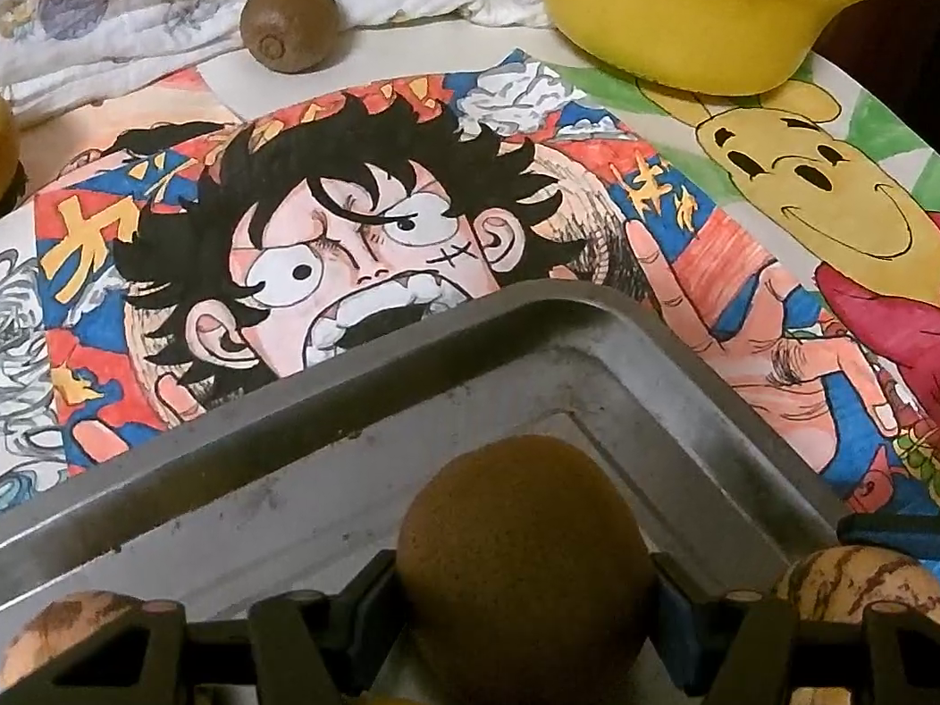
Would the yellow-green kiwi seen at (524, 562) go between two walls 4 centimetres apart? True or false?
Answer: False.
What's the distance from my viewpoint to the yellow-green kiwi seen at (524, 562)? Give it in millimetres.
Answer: About 129 millimetres.
